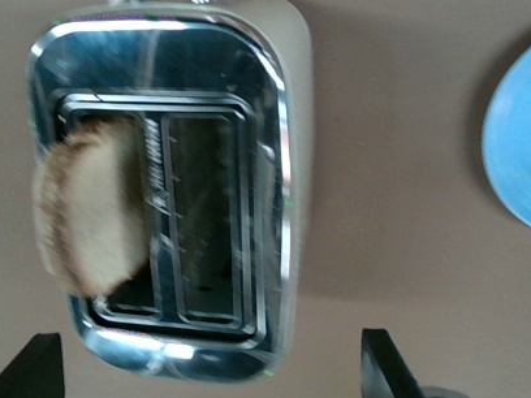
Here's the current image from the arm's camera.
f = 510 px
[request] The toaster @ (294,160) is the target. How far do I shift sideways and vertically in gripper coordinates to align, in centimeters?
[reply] right by 3.6 cm, then up by 4.7 cm
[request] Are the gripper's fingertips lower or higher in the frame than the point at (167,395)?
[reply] higher
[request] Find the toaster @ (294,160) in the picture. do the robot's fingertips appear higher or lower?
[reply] lower
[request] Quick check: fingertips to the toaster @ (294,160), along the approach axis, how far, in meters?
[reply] around 0.120 m
